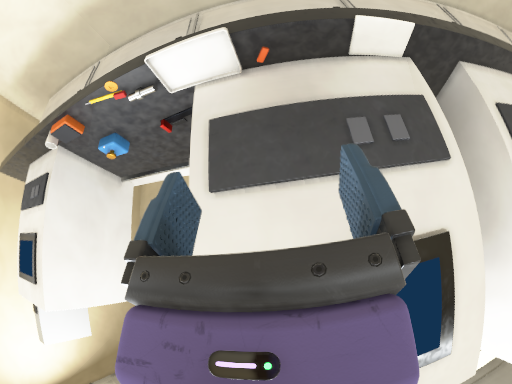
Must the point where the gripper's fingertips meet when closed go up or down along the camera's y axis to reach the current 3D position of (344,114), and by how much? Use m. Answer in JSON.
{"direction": "up", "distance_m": 0.198}

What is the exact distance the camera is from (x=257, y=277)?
6.2 cm

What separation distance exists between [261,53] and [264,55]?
0.50 inches

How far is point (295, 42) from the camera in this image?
545mm

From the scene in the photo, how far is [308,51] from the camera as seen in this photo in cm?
57.9

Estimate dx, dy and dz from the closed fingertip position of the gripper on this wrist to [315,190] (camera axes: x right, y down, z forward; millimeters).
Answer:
(134, 3, 360)

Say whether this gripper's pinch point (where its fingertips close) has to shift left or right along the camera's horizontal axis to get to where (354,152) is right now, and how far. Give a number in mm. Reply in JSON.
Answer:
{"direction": "right", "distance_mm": 47}

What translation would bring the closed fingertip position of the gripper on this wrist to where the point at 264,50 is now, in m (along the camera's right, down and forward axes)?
(0.022, -0.424, 0.430)

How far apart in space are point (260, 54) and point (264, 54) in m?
0.012

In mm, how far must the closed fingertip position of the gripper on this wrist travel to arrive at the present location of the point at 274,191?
381

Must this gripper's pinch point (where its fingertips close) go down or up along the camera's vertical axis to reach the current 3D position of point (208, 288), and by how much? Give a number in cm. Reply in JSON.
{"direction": "down", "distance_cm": 3.7}

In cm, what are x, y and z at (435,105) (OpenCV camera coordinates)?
(56.8, -27.4, 48.0)

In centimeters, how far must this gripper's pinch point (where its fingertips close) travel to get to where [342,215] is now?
38.8

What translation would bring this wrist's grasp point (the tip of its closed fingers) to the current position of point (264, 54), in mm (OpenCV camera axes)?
(22, -419, 446)

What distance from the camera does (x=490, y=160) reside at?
46.5cm

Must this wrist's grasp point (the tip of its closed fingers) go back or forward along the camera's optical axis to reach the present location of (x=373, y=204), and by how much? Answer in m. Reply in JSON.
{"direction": "back", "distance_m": 0.053}

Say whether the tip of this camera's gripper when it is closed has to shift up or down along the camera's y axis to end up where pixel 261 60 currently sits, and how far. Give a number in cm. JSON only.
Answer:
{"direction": "up", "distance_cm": 41.1}

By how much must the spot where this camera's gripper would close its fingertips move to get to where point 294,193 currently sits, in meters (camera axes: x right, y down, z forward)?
(0.086, 0.010, 0.368)

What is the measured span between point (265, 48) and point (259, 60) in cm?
5.1

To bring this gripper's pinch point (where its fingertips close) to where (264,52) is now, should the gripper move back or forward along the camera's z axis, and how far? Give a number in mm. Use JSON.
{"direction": "forward", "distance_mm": 438}
